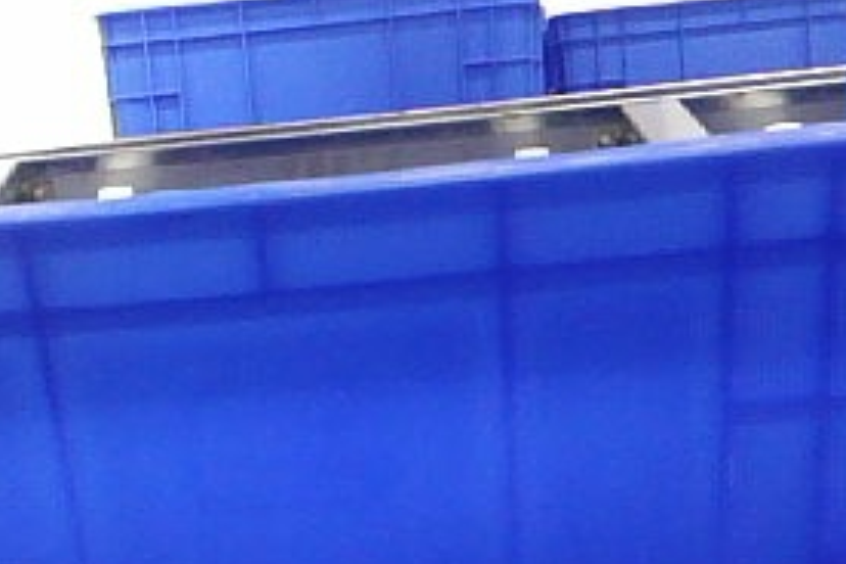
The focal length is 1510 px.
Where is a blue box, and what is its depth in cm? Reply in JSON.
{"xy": [746, 513], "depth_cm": 47.0}
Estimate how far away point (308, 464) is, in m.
0.467
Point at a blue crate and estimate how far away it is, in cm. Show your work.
Position in the image: (433, 44)
Edge pixels: (108, 77), (541, 31)
Span in the image = sqrt((541 - 108)^2 + (77 - 31)^2) = 435 px
Physical span ≈ 42.9 cm
Distance from the camera = focal length * physical span / span in the image = 1510 * 42.9 / 435 = 148.9 cm
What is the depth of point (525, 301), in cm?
44.3
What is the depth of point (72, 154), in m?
1.137
